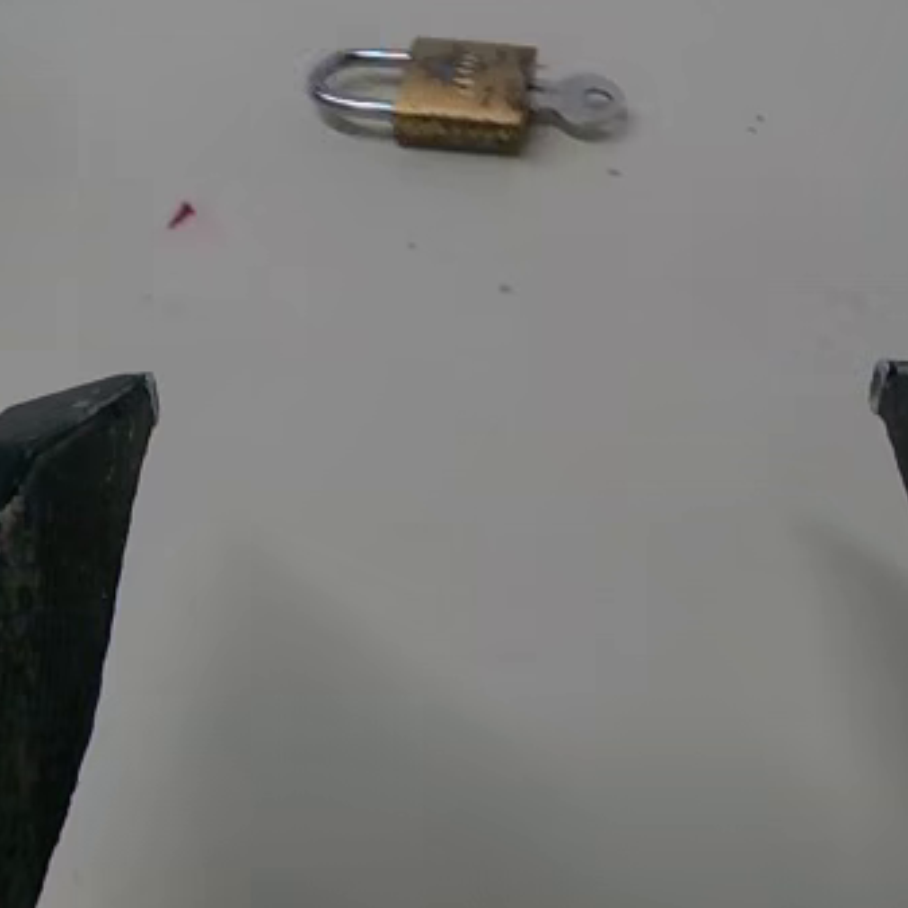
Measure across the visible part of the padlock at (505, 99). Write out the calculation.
Physical size ≈ 5.6 cm
Opposite edges: (308, 84), (622, 108)
Size in pixels = √((622 − 308)² + (108 − 84)²) = 315 px
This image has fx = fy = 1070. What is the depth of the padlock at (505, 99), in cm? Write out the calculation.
Distance = focal length × physical size ÷ size in pixels = 1070 × 5.6 ÷ 315 = 19.0 cm
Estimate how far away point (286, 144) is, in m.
0.19
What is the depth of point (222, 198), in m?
0.18
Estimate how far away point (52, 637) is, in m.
0.07
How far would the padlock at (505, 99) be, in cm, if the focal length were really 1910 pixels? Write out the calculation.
Distance = focal length × physical size ÷ size in pixels = 1910 × 5.6 ÷ 315 = 34.0 cm
